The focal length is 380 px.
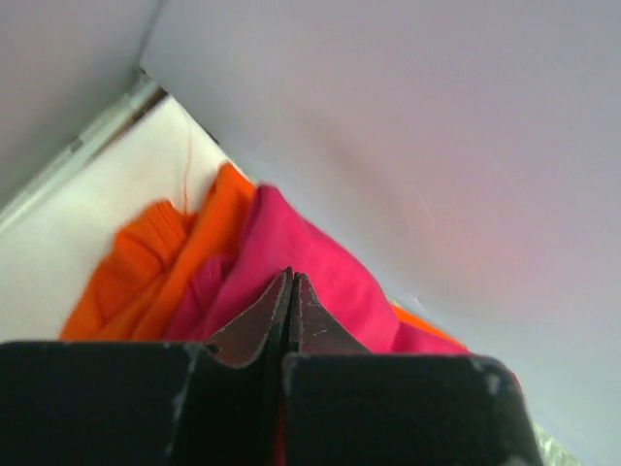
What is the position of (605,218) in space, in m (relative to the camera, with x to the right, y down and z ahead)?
(0.138, -0.008, 0.175)

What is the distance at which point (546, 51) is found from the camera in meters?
0.133

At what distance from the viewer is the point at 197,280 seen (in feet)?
0.495

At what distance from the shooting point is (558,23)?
12.5 centimetres

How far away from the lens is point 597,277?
205 mm

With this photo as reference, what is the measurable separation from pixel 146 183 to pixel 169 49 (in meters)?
0.081

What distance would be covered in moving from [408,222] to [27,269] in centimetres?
19.5

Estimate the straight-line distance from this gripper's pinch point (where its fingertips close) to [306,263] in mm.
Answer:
20

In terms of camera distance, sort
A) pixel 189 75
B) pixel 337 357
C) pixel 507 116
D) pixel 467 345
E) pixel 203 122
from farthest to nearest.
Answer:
pixel 467 345 → pixel 203 122 → pixel 189 75 → pixel 507 116 → pixel 337 357

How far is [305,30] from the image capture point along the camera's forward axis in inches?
6.50

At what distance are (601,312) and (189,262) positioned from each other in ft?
0.777

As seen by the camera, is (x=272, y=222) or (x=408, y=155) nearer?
(x=272, y=222)

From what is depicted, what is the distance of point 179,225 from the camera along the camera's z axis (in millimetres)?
167

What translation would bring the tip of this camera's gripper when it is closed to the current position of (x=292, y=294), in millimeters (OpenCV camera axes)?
(1, 1, -32)

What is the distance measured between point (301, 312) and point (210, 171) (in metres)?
0.118

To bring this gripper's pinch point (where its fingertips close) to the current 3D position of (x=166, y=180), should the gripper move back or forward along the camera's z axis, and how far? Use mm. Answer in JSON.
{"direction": "forward", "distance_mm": 33}

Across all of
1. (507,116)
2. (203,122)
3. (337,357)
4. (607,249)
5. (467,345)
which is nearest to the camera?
(337,357)

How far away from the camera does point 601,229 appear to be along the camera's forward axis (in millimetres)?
180

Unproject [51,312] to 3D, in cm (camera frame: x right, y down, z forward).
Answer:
(-10.4, 3.1, 15.2)

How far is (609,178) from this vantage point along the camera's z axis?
6.25 inches

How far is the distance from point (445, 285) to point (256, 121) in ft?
0.563

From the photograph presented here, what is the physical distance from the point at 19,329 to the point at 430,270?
23.1cm

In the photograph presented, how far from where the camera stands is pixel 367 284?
0.195 meters

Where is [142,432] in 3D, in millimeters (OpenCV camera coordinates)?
(-13, 15, 29)

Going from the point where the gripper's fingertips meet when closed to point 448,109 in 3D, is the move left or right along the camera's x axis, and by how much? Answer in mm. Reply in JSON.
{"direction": "right", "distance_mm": 67}

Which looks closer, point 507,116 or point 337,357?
point 337,357

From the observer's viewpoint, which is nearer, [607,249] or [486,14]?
[486,14]
